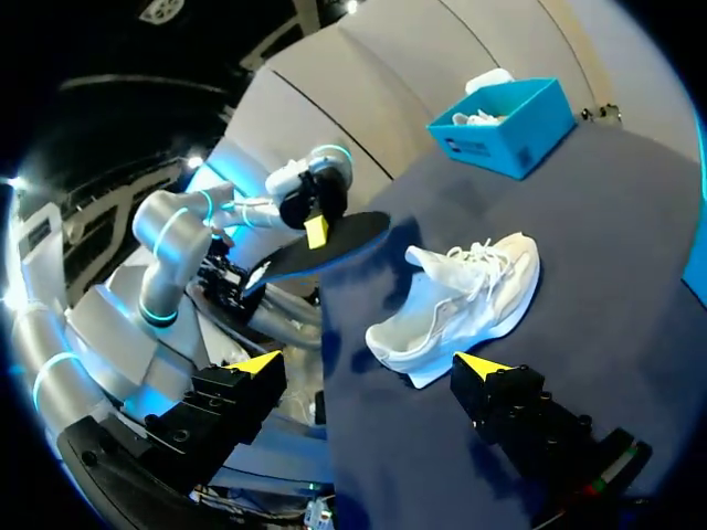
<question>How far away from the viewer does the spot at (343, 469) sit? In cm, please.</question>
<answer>The spot at (343, 469) is at a depth of 30.6 cm.</answer>
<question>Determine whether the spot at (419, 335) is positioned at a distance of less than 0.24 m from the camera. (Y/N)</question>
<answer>N</answer>
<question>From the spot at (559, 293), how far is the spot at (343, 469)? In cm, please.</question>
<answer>The straight-line distance between the spot at (559, 293) and the spot at (343, 469) is 46.0 cm.</answer>
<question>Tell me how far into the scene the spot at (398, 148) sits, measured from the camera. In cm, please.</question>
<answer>The range from the camera to the spot at (398, 148) is 159.6 cm.</answer>
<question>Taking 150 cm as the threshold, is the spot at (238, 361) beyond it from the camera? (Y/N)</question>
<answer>Y</answer>
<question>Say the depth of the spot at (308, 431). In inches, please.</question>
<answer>From the viewpoint of this photo, the spot at (308, 431) is 25.9 in away.</answer>
